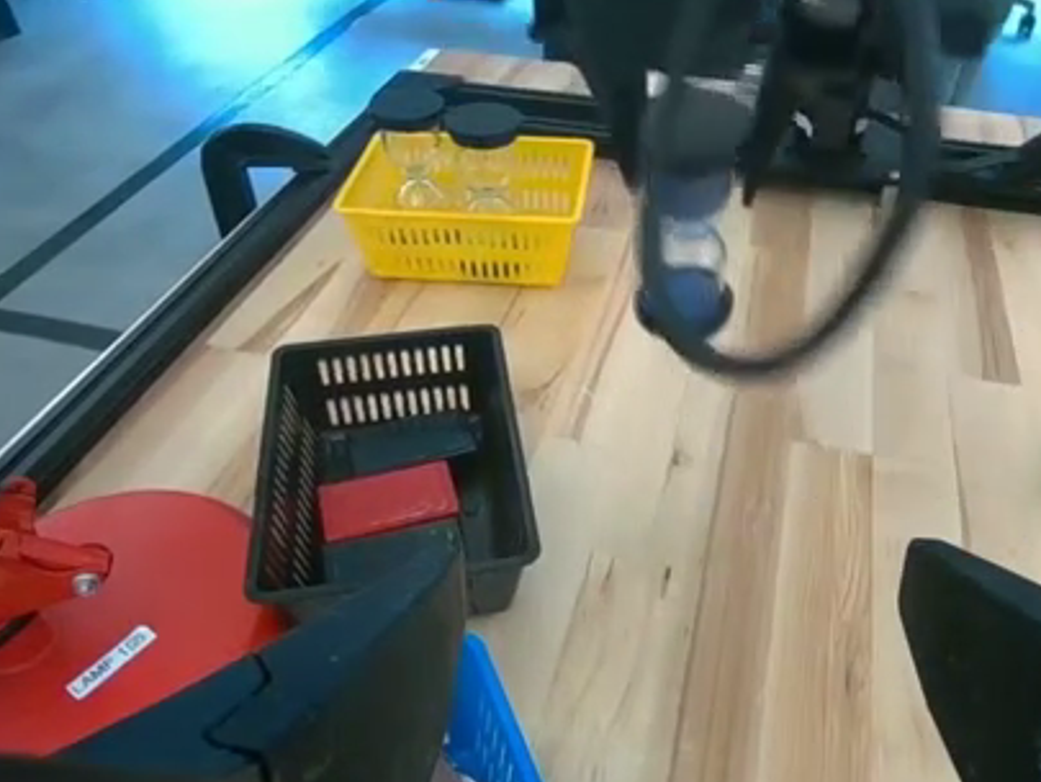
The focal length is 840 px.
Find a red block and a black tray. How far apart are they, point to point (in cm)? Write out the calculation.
Red block: at (386, 502), depth ≈ 39.0 cm
Black tray: at (294, 508), depth ≈ 36.9 cm
Difference across the image ≈ 3.6 cm
Depth difference = 39.0 - 36.9 = 2.1 cm
Straight-line distance = √(difference across the image² + depth difference²) = √(3.6² + 2.1²) = 4.2 cm
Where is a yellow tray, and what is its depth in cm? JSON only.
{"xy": [463, 207], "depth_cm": 53.3}
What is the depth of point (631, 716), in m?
0.34
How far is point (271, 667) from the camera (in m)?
0.07
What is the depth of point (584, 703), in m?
0.34
